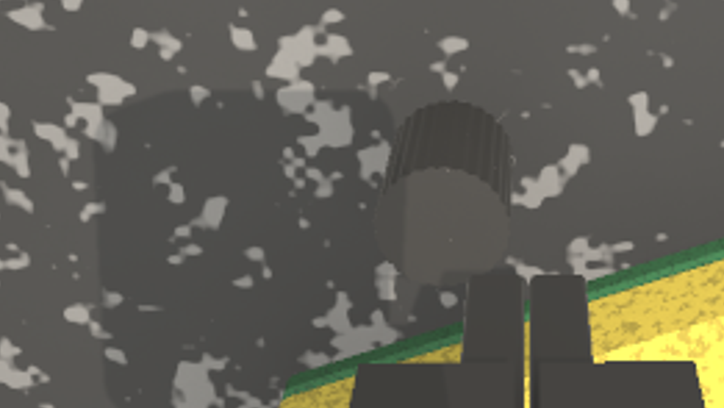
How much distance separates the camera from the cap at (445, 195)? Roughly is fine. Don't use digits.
eighteen centimetres
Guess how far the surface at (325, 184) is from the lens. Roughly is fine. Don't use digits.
twenty-one centimetres
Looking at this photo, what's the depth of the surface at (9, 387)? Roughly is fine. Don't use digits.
twenty-four centimetres
